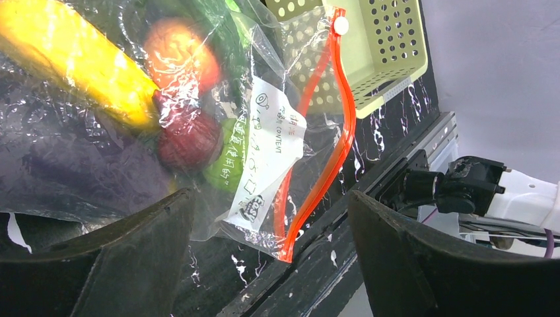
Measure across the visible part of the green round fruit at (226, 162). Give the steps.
Physical size ≈ 5.2 cm
Edge pixels: (217, 187), (242, 123)
Apparent size = √((242 − 217)² + (187 − 123)²) = 69 px
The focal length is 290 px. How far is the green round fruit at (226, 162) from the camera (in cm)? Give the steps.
Distance from the camera = focal length × physical size / apparent size = 290 × 5.2 / 69 = 21.9 cm
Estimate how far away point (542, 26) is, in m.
0.520
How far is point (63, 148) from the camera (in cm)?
15.1
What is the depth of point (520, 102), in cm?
59.5
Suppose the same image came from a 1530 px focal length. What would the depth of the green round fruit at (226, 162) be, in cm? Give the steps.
Distance from the camera = focal length × physical size / apparent size = 1530 × 5.2 / 69 = 115.3 cm
